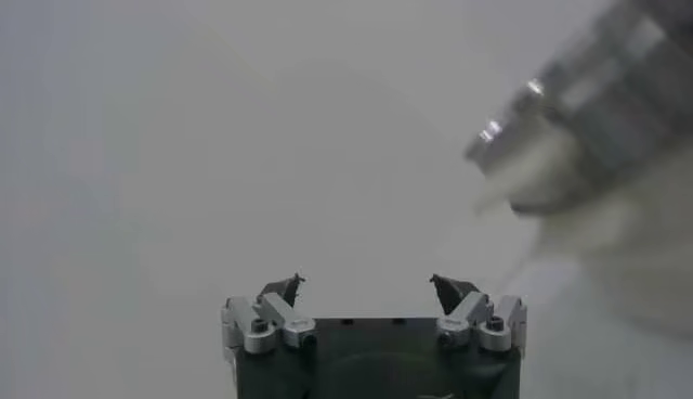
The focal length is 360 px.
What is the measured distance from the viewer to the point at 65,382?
1.722 feet

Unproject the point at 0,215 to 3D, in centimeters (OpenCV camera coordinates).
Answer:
(-53.5, 1.5, 54.8)

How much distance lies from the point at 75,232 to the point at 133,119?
19.3 cm

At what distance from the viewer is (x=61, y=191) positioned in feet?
1.783

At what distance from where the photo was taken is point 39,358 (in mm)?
530

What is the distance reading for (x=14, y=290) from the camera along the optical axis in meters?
0.537

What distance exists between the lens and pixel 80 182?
1.785ft

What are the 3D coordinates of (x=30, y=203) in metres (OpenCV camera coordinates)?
(-0.486, -0.003, 0.545)

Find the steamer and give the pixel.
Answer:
[607,99]

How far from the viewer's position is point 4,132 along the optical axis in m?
0.545

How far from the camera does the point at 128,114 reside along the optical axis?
546 millimetres

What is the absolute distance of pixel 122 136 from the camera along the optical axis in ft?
1.788
